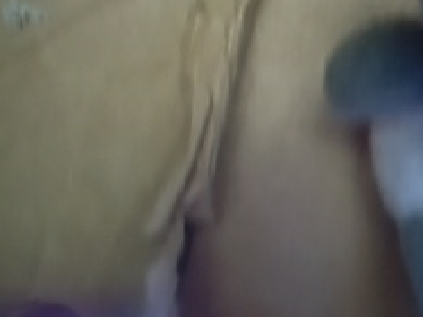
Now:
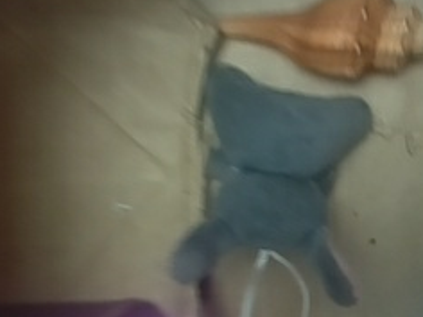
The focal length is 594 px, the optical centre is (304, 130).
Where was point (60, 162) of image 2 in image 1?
out of view
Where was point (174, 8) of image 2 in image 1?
out of view
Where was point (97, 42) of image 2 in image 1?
out of view
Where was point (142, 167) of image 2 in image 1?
out of view
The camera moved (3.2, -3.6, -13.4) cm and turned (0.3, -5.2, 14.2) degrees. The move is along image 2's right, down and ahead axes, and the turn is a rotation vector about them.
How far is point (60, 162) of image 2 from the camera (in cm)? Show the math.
In image 1: out of view, so can't triangulate
Estimated depth ≈ 22.1 cm
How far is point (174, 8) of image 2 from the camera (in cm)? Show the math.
In image 1: out of view, so can't triangulate
Estimated depth ≈ 21.4 cm
